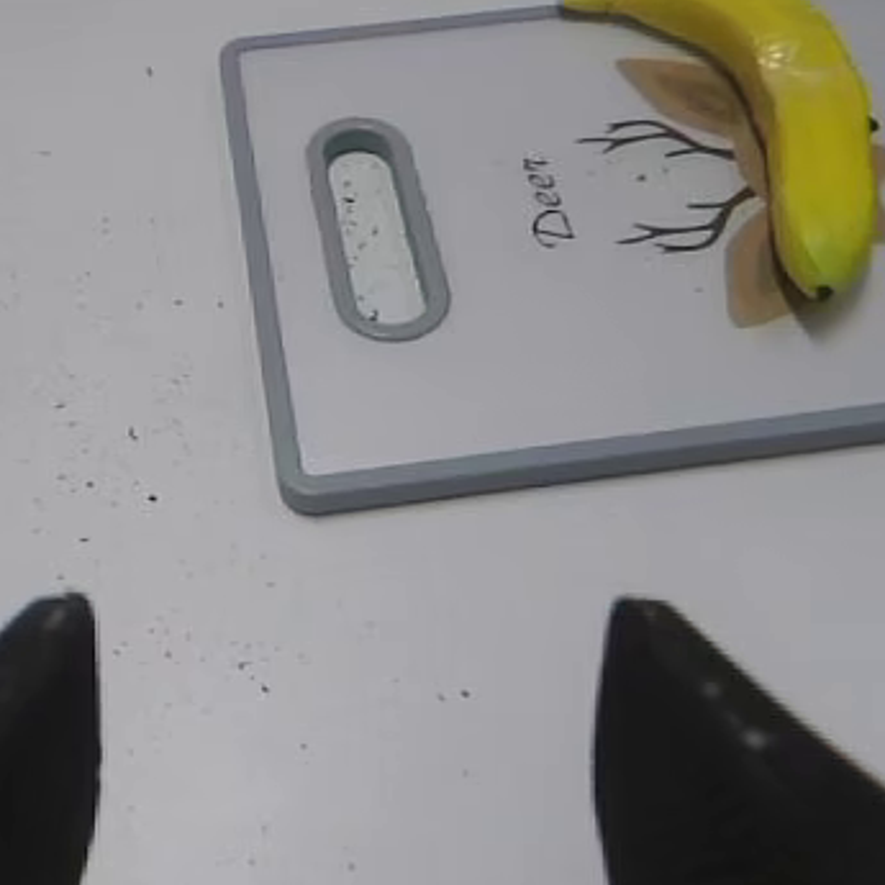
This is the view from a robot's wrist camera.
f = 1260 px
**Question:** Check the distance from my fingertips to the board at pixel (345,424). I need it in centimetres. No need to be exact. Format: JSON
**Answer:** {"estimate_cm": 27}

